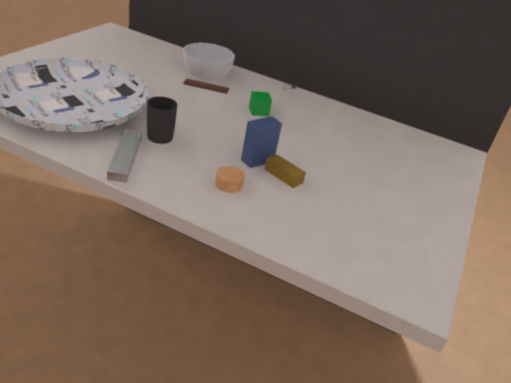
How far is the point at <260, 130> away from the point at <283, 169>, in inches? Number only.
3

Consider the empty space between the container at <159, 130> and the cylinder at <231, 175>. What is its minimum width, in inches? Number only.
5

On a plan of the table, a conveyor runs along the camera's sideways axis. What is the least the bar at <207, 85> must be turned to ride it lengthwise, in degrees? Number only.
10

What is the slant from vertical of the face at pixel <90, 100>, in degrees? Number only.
90

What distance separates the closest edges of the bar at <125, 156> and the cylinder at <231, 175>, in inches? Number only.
5

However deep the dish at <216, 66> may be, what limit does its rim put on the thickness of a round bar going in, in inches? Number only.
4

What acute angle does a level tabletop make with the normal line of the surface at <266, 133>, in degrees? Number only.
0

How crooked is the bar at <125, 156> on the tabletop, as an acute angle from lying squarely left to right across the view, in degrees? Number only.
89

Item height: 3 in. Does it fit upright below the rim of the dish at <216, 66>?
no

